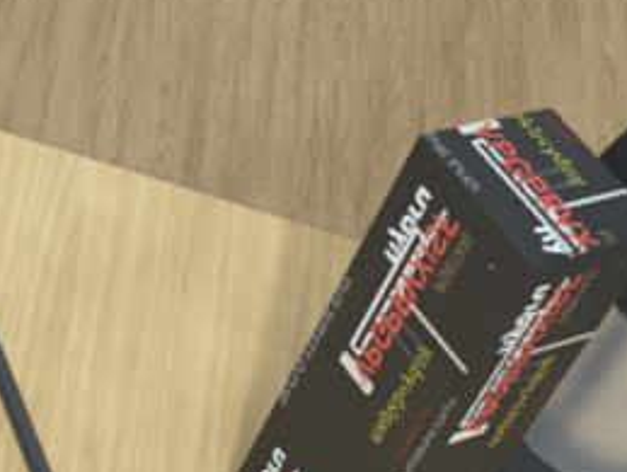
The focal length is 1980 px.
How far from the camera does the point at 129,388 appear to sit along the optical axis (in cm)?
90.2

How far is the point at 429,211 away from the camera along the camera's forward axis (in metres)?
0.737

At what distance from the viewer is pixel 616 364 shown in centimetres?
87.6

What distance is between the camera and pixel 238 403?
0.922m

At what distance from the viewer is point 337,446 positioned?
0.801 meters

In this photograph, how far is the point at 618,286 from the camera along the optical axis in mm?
761

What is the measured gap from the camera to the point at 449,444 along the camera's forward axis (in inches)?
30.68
